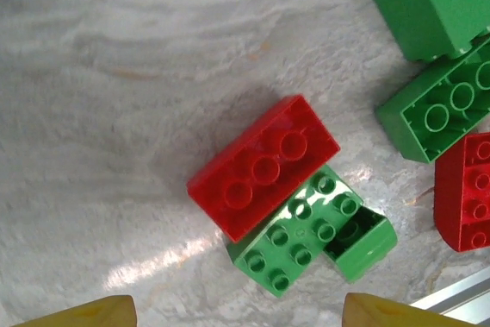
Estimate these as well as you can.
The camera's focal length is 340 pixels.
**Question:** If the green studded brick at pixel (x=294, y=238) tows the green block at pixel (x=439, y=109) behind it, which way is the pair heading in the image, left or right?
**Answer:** left

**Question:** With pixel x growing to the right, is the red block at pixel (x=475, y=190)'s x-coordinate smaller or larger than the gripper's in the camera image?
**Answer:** larger

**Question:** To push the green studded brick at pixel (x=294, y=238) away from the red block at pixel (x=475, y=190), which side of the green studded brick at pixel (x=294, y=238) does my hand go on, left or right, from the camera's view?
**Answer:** right

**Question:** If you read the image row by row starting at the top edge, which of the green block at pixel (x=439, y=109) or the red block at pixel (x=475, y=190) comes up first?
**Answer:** the green block

